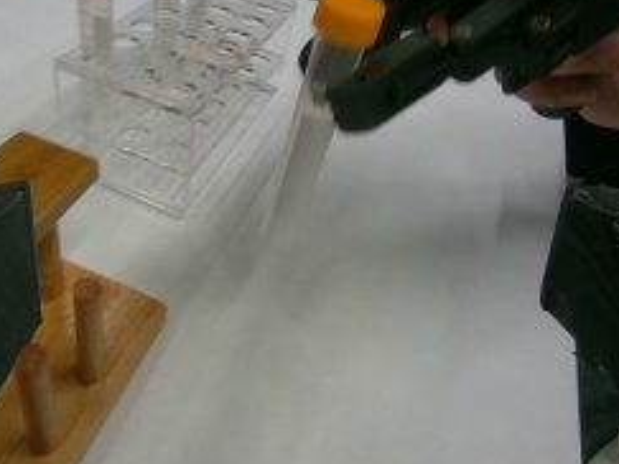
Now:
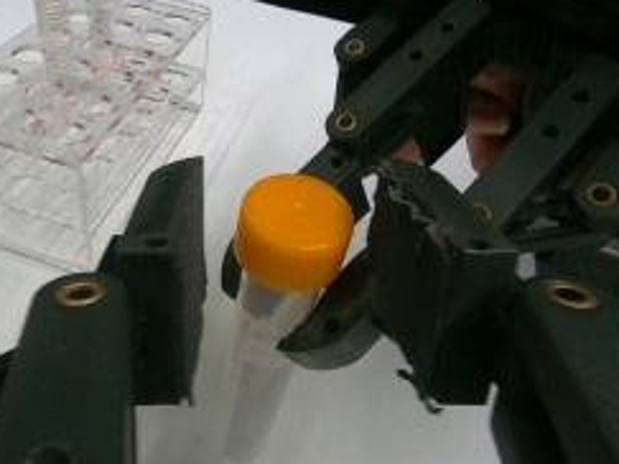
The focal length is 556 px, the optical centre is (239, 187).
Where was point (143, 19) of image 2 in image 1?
[238, 5]
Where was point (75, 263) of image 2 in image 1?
[171, 205]
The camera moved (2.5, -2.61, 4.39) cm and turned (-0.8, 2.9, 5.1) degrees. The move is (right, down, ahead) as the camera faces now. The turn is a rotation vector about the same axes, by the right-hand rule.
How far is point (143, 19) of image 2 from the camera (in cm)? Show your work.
Match in image 1: (238, 5)
Lens distortion: small
Corrected for the turn = (238, 5) rotated by (0.8, -2.9, -5.1) degrees = (193, -2)
Disparity in x = 193 - 143 = 50 px
Pixels from centre = 193 - 239 = -46 px
Depth = (focal length × move right - pixels from centre × move ahead) / disparity = (556 × 2.5 - (-46) × 4.39) / 50 = (1390 - (-201.94)) / 50 = 1591.94 / 50 = 31.8 cm
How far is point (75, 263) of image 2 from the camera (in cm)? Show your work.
Match in image 1: (171, 205)
Lens distortion: small
Corrected for the turn = (171, 205) rotated by (0.8, -2.9, -5.1) degrees = (144, 205)
Disparity in x = 144 - 75 = 69 px
Pixels from centre = 144 - 239 = -95 px
Depth = (focal length × move right - pixels from centre × move ahead) / disparity = (556 × 2.5 - (-95) × 4.39) / 69 = (1390 - (-417.05)) / 69 = 1807.05 / 69 = 26.2 cm
